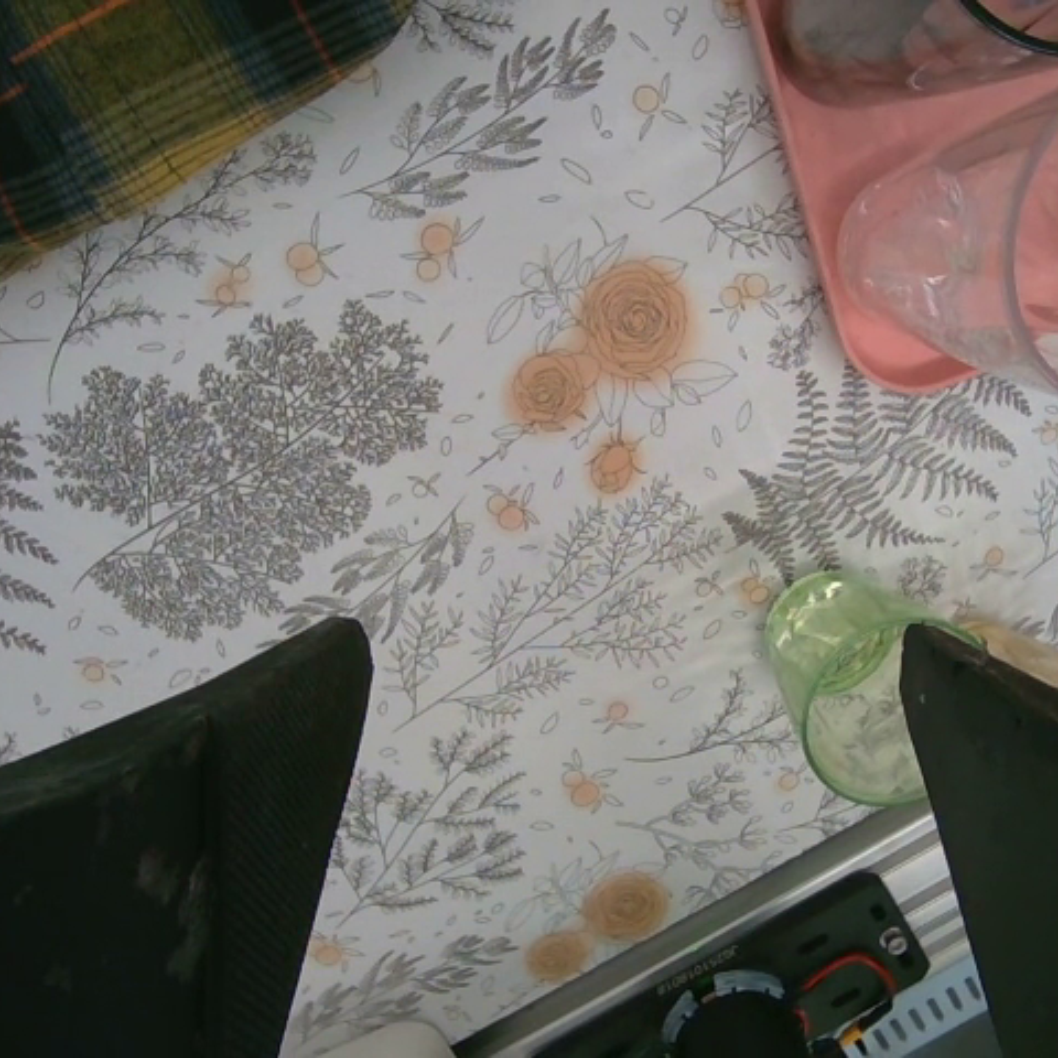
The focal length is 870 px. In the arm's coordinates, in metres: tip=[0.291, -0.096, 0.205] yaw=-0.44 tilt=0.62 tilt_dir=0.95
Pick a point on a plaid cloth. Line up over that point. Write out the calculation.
Plaid cloth: at (71, 109)
Going straight down, the gripper lands at: (571, 451)
Offset right in the image: about -0.152 m
Offset up in the image: about 0.115 m
Image right, in the arm's axes = (cos(yaw), sin(yaw)) = (cos(-0.44), sin(-0.44)) = (0.905, -0.426)
Image up, in the arm's axes = (-sin(yaw), cos(yaw)) = (0.426, 0.905)
Move = offset right * image right + offset up * image up = -0.152 * (0.905, -0.426) + 0.115 * (0.426, 0.905) = (-0.089, 0.169) m
Target = tip + move = (0.291, -0.096) + (-0.089, 0.169) = (0.202, 0.073) m
Length of the move = sqrt((-0.089)^2 + 0.169^2) = 0.191 m
Already lined up (within 0.02 m)? 0.191 >= 0.02, so no
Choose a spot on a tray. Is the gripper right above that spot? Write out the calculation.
Tray: at (840, 148)
Going straight down, the gripper lands at: (571, 451)
Offset right in the image: about 0.101 m
Offset up in the image: about 0.112 m
Image right, in the arm's axes = (cos(yaw), sin(yaw)) = (cos(-0.44), sin(-0.44)) = (0.905, -0.426)
Image up, in the arm's axes = (-sin(yaw), cos(yaw)) = (0.426, 0.905)
Move = offset right * image right + offset up * image up = 0.101 * (0.905, -0.426) + 0.112 * (0.426, 0.905) = (0.139, 0.058) m
Target = tip + move = (0.291, -0.096) + (0.139, 0.058) = (0.430, -0.038) m
Length of the move = sqrt(0.139^2 + 0.058^2) = 0.151 m
Lined up (within 0.02 m)? 0.151 >= 0.02, so no
